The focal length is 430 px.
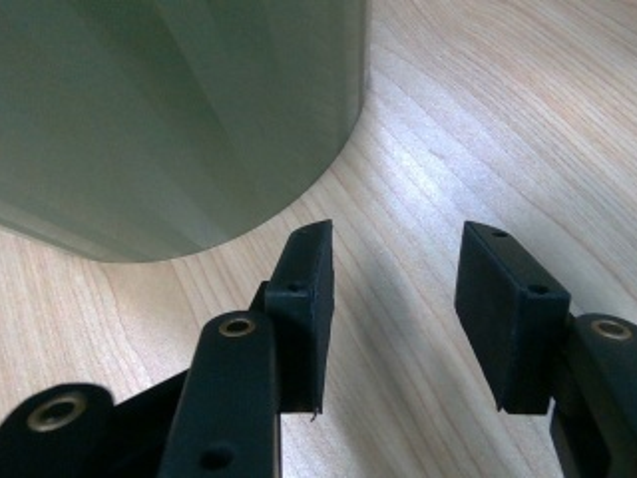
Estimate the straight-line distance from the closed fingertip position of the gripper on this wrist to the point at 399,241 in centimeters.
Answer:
3.3

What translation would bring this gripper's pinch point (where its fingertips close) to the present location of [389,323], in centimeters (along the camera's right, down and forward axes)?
(0.4, 2.0, 2.1)

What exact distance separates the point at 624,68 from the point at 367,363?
0.480ft

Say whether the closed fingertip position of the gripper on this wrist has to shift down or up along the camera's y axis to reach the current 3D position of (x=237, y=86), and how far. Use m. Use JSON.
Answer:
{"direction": "up", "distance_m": 0.042}

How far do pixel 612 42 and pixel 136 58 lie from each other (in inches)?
6.82

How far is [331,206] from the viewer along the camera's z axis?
0.501ft

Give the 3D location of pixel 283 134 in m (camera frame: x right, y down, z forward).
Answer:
(-0.010, -0.030, 0.126)

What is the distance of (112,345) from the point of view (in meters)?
0.15

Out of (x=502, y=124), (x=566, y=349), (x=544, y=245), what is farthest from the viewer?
(x=502, y=124)

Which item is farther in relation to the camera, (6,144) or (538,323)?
(6,144)

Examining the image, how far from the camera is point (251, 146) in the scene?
0.399 feet

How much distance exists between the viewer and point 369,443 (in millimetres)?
120

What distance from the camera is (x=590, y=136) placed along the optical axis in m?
0.15

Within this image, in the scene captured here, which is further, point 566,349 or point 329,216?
point 329,216

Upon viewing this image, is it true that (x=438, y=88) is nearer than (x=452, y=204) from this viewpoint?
No

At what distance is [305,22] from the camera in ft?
0.34

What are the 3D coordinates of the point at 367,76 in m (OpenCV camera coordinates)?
(0.019, -0.063, 0.168)

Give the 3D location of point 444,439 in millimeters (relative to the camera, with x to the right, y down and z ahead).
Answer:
(35, 56, 117)

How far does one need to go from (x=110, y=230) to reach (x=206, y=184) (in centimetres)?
3.2

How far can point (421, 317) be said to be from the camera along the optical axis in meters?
0.13

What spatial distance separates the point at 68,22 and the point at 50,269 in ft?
0.37

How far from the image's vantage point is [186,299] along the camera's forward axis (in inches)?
5.82

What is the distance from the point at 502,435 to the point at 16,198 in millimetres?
138

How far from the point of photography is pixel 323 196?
0.15m

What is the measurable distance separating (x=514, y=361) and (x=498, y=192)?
85mm

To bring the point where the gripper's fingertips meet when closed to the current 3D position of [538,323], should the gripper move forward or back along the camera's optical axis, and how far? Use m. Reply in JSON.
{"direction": "back", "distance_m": 0.042}

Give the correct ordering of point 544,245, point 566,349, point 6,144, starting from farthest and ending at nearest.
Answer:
1. point 544,245
2. point 6,144
3. point 566,349
